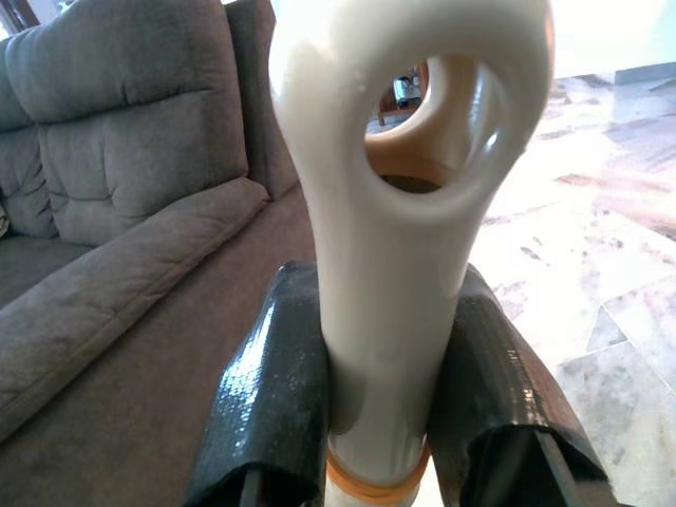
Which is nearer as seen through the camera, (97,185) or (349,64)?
(349,64)

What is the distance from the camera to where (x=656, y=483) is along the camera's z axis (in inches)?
28.00

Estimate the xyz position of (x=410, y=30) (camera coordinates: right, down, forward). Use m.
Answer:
(0.010, -0.032, 0.062)

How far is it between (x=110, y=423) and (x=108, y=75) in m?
0.648

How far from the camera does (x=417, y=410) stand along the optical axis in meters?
0.073

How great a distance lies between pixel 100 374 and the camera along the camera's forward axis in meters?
0.597

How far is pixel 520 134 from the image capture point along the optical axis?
78 mm

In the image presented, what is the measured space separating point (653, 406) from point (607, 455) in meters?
0.146

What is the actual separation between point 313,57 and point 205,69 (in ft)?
2.755

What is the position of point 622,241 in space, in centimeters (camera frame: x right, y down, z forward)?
(80.0, -3.6, 122.0)

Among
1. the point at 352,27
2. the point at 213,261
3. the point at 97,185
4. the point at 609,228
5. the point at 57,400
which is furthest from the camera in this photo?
the point at 609,228

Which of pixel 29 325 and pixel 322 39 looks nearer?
pixel 322 39

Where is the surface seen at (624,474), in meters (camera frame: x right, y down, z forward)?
(0.482, 0.375, 0.732)

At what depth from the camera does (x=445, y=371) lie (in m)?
0.070

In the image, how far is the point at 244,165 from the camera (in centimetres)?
87.9

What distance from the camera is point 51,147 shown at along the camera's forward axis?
3.612 feet

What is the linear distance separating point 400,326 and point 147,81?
2.983ft

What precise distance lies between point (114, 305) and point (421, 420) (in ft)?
2.118

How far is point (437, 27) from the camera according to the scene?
62 millimetres

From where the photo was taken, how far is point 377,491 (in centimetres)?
8.4

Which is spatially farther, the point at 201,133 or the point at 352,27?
the point at 201,133

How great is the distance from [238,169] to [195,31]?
259 millimetres

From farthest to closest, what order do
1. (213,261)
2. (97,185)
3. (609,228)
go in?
1. (609,228)
2. (97,185)
3. (213,261)
